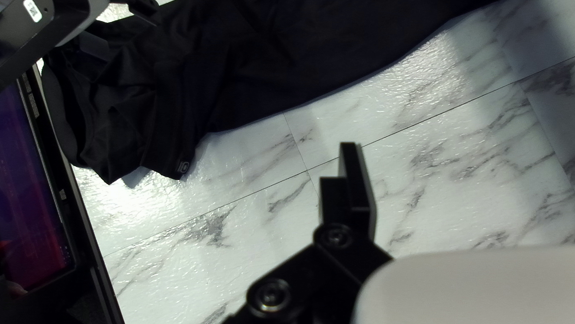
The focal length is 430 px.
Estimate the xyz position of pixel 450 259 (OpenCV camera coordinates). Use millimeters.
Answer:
(30, 18, 78)

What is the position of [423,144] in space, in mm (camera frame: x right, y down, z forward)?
(182, -24, 567)

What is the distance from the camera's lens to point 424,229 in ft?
1.824

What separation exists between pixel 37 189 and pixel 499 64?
2.184ft

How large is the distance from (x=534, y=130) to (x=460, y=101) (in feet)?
0.331

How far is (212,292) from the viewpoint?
578 millimetres

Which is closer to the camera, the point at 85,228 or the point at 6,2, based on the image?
the point at 6,2

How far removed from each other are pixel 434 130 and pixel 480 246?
0.160 metres

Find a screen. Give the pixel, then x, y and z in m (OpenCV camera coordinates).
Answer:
[19,182], at (-0.395, 0.031, 0.642)

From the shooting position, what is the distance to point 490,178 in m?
0.553

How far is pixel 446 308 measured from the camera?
70 mm

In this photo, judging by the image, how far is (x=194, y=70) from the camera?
57.1 centimetres

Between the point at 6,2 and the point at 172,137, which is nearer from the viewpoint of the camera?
the point at 6,2

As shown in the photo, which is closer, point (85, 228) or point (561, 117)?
point (561, 117)

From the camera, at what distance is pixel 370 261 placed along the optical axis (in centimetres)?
9.7

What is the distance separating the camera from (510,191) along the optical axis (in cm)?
54.8

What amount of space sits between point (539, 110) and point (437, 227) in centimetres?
20.6

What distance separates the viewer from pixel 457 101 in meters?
0.567

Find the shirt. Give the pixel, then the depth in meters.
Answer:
[311,36], 0.584 meters
